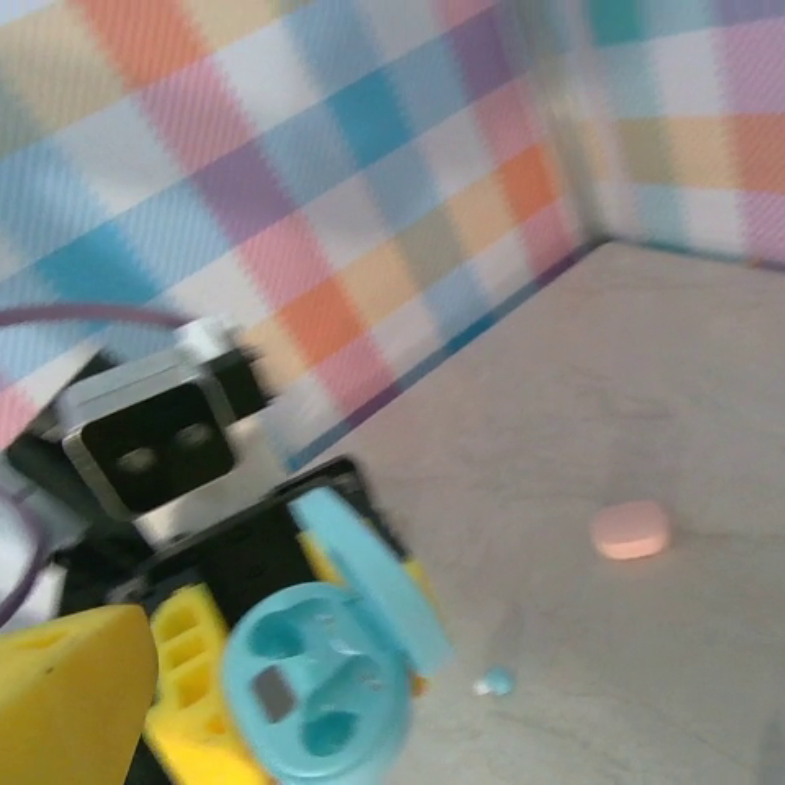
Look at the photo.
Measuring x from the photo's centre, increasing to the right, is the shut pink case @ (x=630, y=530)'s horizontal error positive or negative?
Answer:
Positive.
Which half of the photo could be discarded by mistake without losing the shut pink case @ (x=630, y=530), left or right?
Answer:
Left.
